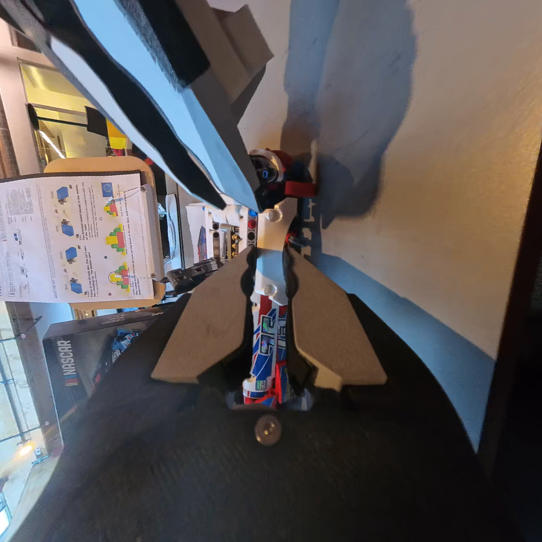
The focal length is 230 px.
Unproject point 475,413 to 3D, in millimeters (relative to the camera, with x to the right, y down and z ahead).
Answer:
(86, 60, 95)

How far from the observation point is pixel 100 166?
1.634ft

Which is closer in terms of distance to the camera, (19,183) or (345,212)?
(345,212)

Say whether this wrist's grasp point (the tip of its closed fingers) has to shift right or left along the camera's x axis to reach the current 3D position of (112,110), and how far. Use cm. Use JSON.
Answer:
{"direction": "left", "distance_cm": 8.0}

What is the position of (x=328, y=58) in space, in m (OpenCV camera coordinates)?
(0.035, -0.128, 0.137)

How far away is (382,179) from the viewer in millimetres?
117

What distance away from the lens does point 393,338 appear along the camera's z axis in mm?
76

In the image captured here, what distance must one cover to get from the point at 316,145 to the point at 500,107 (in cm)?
9.4

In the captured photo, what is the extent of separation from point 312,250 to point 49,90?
7.702 meters

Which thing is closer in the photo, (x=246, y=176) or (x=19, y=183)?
(x=246, y=176)

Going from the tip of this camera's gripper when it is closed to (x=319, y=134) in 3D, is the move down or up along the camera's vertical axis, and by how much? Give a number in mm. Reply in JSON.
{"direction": "up", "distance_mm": 75}

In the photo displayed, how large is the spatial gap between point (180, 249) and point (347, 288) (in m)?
0.539

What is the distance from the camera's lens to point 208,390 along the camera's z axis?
6.1 cm

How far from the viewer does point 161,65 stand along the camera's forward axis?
0.071 meters

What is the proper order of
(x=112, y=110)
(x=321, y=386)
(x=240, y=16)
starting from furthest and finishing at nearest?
(x=112, y=110) > (x=240, y=16) > (x=321, y=386)

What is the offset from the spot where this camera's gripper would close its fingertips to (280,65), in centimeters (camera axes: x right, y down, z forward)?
(0.7, -14.3, 2.3)

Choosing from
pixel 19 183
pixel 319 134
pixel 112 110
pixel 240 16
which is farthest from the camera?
pixel 19 183

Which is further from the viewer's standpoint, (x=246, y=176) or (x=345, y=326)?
(x=246, y=176)

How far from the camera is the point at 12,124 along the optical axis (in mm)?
4679

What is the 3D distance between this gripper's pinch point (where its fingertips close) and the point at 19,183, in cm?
69.3

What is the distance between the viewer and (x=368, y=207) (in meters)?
0.125

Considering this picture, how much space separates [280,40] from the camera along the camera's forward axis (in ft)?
0.562

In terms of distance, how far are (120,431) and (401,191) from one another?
0.448 feet

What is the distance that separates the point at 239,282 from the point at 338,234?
7.8 cm

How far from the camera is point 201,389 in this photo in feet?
0.205

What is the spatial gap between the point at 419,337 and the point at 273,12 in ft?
0.817

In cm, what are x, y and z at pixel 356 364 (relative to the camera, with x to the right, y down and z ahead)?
(2.5, 2.8, 6.8)
